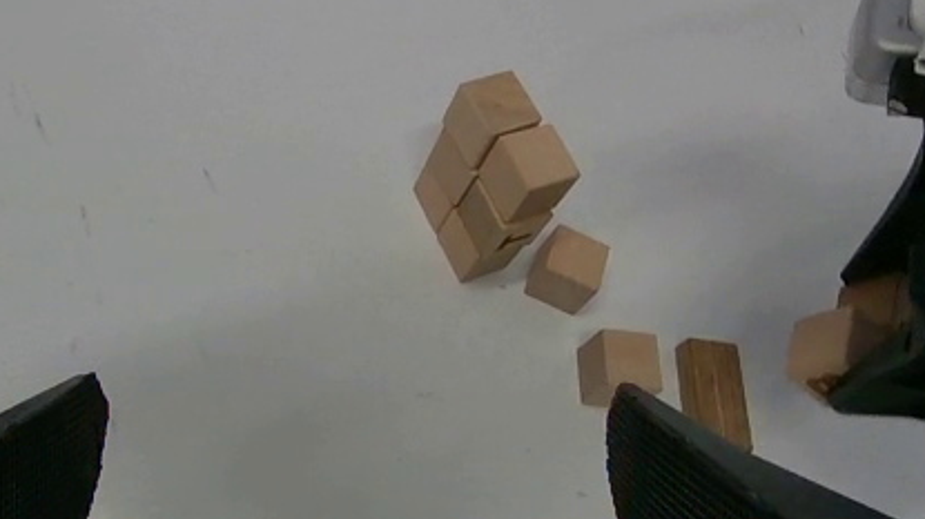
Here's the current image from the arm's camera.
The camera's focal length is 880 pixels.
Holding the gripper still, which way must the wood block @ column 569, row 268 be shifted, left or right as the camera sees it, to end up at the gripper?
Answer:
left
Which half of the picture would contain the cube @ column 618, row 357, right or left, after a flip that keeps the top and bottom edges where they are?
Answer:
left
